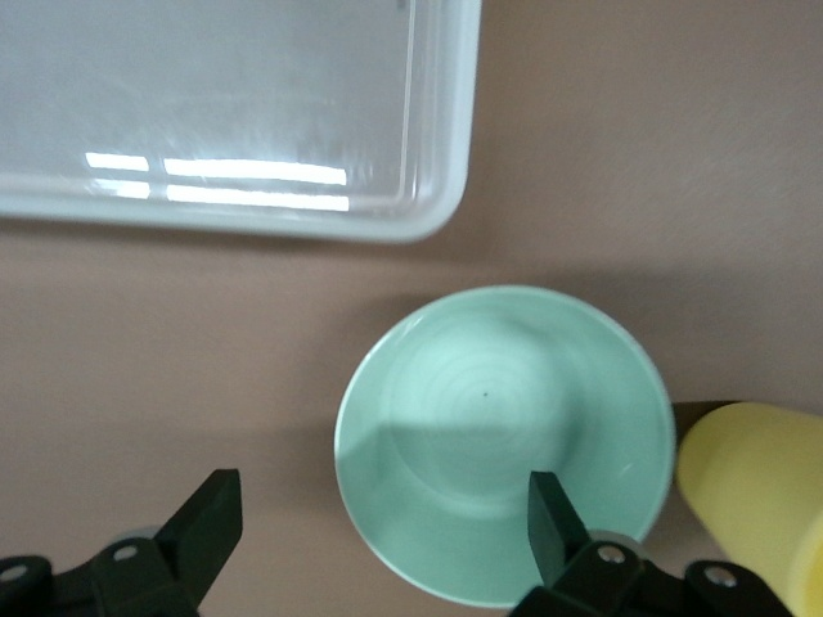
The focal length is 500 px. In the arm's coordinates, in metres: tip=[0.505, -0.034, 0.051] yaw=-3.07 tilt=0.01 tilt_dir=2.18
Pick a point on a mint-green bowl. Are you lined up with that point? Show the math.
Mint-green bowl: pixel (495, 384)
Where the gripper would land: (390, 451)
Gap right in the picture ≈ 0.046 m
Gap up in the picture ≈ 0.026 m
Picture right, in the arm's axes = (cos(yaw), sin(yaw)) = (cos(-3.07), sin(-3.07)) = (-0.997, -0.072)
Picture up, in the arm's axes = (-sin(yaw), cos(yaw)) = (0.072, -0.997)
Move = gap right * picture right + gap up * picture up = 0.046 * (-0.997, -0.072) + 0.026 * (0.072, -0.997) = (-0.044, -0.029) m
Goal = tip + move = (0.505, -0.034) + (-0.044, -0.029) = (0.461, -0.063) m
Distance to move = sqrt((-0.044)^2 + (-0.029)^2) = 0.053 m
Lined up (within 0.02 m)? 0.053 >= 0.02, so no
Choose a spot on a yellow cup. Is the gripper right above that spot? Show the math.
Yellow cup: pixel (750, 462)
Where the gripper would land: (390, 451)
Gap right in the picture ≈ 0.131 m
Gap up in the picture ≈ 0.006 m, after correcting for the viewing angle (in raw pixels, the point is below the landing spot)
Picture right, in the arm's axes = (cos(yaw), sin(yaw)) = (cos(-3.07), sin(-3.07)) = (-0.997, -0.072)
Picture up, in the arm's axes = (-sin(yaw), cos(yaw)) = (0.072, -0.997)
Move = gap right * picture right + gap up * picture up = 0.131 * (-0.997, -0.072) + 0.006 * (0.072, -0.997) = (-0.130, -0.015) m
Goal = tip + move = (0.505, -0.034) + (-0.130, -0.015) = (0.375, -0.049) m
Distance to move = sqrt((-0.130)^2 + (-0.015)^2) = 0.131 m
Lined up (within 0.02 m)? 0.131 >= 0.02, so no
